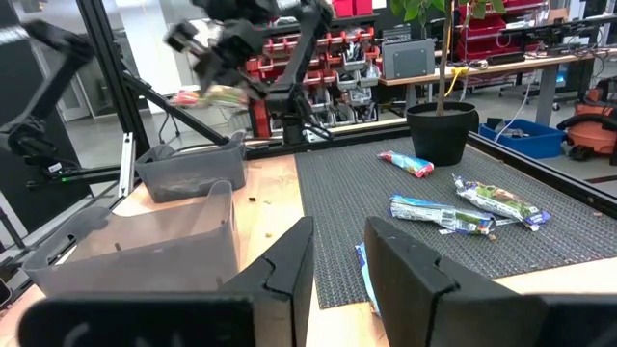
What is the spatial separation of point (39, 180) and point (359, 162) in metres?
0.830

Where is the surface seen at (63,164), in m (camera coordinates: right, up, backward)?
(-0.666, 0.028, -0.832)

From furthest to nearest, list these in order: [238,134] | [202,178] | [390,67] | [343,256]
1. [390,67]
2. [238,134]
3. [202,178]
4. [343,256]

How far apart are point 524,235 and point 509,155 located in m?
0.244

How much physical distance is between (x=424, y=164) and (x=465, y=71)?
2281 mm

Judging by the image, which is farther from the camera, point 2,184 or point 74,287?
point 2,184

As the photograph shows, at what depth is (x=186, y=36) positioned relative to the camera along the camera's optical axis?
0.483m

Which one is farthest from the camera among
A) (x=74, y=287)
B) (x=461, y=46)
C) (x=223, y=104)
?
(x=461, y=46)

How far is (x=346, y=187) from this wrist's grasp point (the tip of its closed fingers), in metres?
0.450

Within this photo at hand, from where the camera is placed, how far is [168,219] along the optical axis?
452mm

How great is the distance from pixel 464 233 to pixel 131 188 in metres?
0.650

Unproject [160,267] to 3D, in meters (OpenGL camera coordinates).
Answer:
(-0.150, -0.093, -0.311)

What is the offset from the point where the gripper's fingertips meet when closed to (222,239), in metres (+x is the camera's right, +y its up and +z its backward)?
(-0.102, -0.048, -0.212)

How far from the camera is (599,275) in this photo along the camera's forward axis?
0.299 m

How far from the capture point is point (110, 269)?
294 mm

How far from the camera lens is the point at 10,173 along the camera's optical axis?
282.8 cm

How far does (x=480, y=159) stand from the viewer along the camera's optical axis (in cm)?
58.9

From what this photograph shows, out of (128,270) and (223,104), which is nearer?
(128,270)

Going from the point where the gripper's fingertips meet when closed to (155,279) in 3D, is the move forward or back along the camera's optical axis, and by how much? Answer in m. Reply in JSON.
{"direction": "forward", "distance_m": 0.205}

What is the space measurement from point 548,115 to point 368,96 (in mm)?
2010

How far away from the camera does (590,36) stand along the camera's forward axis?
3.215 m

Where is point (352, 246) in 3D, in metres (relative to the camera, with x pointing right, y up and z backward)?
(0.052, -0.090, -0.394)

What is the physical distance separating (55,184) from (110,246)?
0.554m

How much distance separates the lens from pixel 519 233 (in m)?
0.371

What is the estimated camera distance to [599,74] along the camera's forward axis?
330.3cm

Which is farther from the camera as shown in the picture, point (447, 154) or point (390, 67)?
point (390, 67)

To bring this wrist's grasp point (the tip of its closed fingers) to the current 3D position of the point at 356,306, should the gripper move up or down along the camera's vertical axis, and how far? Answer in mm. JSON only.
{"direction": "down", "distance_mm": 110}
